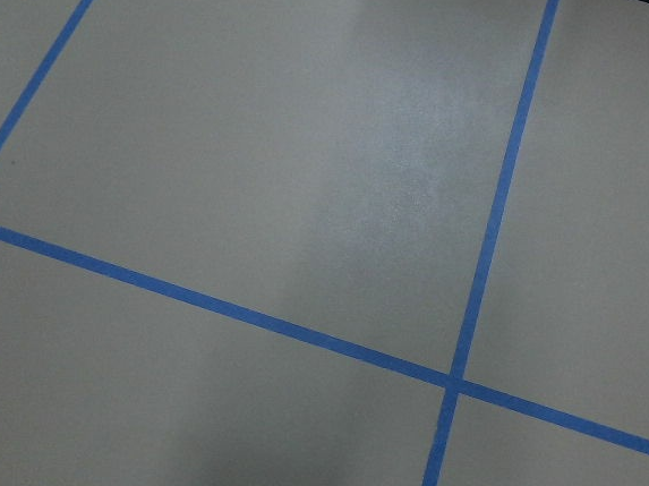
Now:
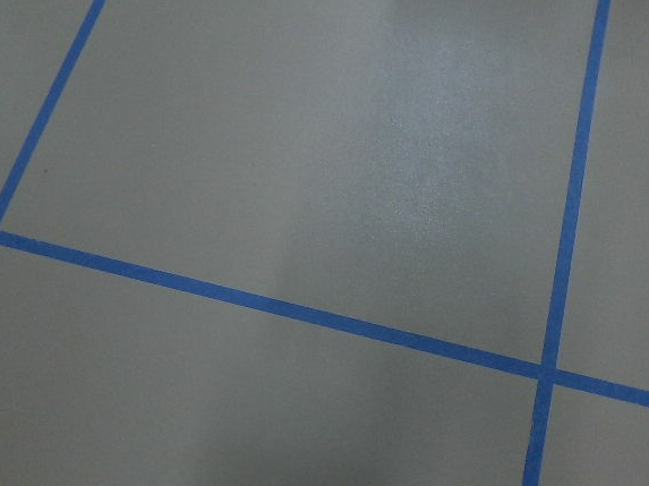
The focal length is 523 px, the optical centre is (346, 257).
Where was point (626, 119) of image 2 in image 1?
[547, 161]
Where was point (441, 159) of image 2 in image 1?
[378, 183]
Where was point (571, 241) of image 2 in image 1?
[487, 266]
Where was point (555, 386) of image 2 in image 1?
[460, 395]
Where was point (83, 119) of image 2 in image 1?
[53, 118]
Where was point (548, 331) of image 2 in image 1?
[458, 344]
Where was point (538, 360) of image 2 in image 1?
[447, 371]
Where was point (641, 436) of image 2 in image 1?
[531, 444]
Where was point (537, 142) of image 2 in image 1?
[466, 175]
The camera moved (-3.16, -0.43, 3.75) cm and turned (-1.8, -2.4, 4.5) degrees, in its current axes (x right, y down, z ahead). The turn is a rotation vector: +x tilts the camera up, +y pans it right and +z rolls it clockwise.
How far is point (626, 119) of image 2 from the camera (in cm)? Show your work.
In image 1: (547, 161)
Lens distortion: small
Without the rotation = (547, 161) rotated by (1.8, 2.4, -4.5) degrees = (565, 125)
Parallax in x = 565 − 626 = -61 px
Pixels from centre = 565 − 346 = 219 px
Depth = (focal length × move right − pixels from centre × move ahead) ÷ parallax = (523 × (-3.16) − 219 × 3.75) ÷ (-61) = (-1652.68 − 821.25) ÷ (-61) = -2473.93 ÷ (-61) = 40.6 cm
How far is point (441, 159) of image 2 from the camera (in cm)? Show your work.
In image 1: (378, 183)
Lens distortion: small
Without the rotation = (378, 183) rotated by (1.8, 2.4, -4.5) degrees = (394, 163)
Parallax in x = 394 − 441 = -47 px
Pixels from centre = 394 − 346 = 48 px
Depth = (focal length × move right − pixels from centre × move ahead) ÷ parallax = (523 × (-3.16) − 48 × 3.75) ÷ (-47) = (-1652.68 − 180) ÷ (-47) = -1832.68 ÷ (-47) = 39.0 cm
